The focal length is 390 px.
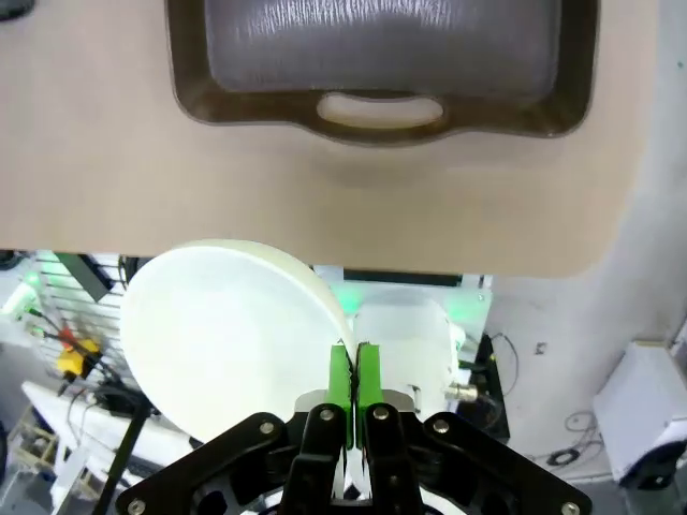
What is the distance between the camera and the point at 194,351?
0.170 m

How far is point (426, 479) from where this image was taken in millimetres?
98

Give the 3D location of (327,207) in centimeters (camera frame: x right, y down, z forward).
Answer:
(-1.7, -4.7, 31.0)

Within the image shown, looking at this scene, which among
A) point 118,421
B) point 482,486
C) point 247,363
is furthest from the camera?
point 118,421

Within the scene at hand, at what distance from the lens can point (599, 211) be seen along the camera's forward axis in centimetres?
27.9

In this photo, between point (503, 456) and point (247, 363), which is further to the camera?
point (247, 363)

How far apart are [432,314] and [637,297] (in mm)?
1400

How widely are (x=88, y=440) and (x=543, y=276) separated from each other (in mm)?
1204

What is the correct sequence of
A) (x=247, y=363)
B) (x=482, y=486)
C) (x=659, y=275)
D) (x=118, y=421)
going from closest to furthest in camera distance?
(x=482, y=486) < (x=247, y=363) < (x=118, y=421) < (x=659, y=275)

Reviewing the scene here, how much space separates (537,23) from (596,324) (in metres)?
1.627

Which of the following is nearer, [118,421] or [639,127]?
[639,127]

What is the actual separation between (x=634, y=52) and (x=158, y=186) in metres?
0.408

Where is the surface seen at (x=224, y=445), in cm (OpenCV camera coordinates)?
(-3.2, 4.6, 9.0)

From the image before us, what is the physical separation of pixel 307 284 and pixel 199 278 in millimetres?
48

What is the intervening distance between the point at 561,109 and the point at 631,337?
1774 millimetres

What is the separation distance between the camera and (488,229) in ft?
0.996

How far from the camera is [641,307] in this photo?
1371 mm

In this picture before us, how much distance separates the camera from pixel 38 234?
364 millimetres

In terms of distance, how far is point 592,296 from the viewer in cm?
137.6

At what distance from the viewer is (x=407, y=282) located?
509mm

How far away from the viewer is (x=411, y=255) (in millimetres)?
328

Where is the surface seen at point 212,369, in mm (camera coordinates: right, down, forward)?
(-66, 50, 175)

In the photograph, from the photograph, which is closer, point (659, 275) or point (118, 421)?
point (118, 421)
